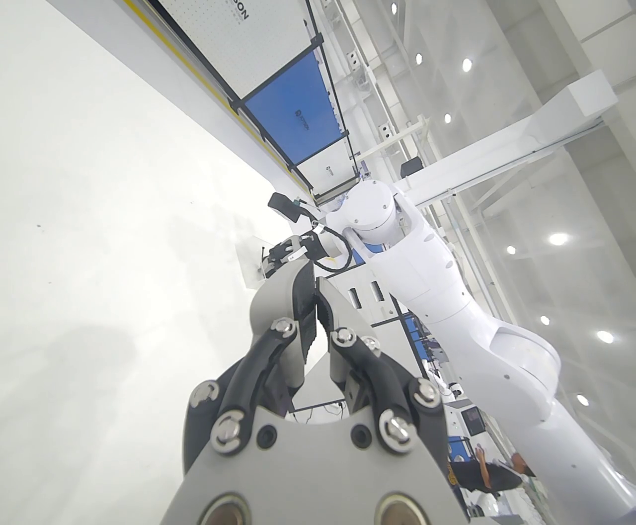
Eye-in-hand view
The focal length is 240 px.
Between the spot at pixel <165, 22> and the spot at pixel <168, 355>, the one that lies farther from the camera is the spot at pixel <165, 22>.
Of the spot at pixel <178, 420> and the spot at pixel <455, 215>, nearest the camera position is the spot at pixel <178, 420>.
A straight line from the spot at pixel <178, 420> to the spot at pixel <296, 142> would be 2.92 m long.
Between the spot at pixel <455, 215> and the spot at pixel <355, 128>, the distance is 2.67 m.
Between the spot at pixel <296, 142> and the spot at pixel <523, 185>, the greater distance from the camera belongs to the spot at pixel <523, 185>.
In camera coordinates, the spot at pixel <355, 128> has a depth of 4.60 m.
